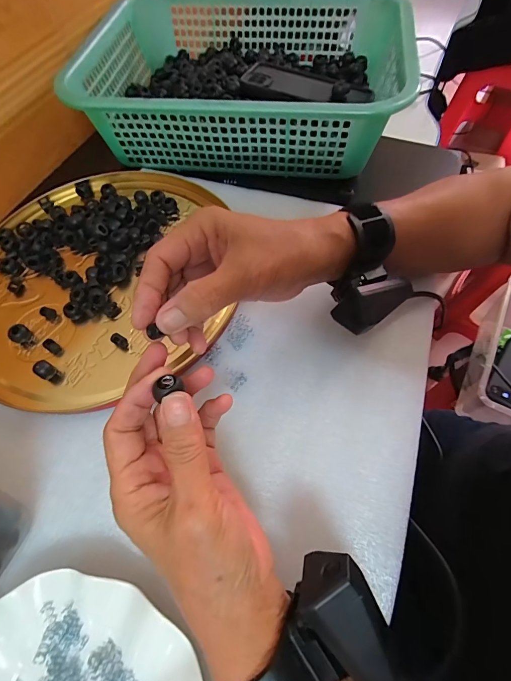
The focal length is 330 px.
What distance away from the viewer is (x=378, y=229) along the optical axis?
9.60 inches

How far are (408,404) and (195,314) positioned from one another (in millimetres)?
194

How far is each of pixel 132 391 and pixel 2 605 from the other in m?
0.162

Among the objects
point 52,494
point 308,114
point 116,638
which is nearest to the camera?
point 116,638

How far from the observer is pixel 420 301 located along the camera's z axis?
0.318 m

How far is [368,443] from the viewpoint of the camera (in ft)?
0.867

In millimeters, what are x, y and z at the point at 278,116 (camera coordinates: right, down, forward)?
(22, -221, 329)

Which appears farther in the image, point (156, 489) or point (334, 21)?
point (334, 21)

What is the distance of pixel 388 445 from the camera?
0.861 ft

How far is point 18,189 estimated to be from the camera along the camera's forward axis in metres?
0.450

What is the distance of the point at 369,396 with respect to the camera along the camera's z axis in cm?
28.3

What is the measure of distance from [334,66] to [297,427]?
0.502 m

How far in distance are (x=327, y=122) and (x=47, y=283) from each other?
0.333 meters

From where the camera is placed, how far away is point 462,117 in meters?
1.607

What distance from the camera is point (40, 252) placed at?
0.348 metres

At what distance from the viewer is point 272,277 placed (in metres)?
0.208

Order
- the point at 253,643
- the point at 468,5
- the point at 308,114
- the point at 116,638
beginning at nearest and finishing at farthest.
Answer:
the point at 253,643 < the point at 116,638 < the point at 308,114 < the point at 468,5

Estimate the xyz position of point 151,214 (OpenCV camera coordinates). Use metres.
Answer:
(-0.116, -0.140, 0.370)

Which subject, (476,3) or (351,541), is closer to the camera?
(351,541)

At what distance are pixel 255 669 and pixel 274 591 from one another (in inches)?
1.30

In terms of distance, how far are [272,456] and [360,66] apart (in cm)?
54.0

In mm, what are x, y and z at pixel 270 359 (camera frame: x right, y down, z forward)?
(13, 17, 297)
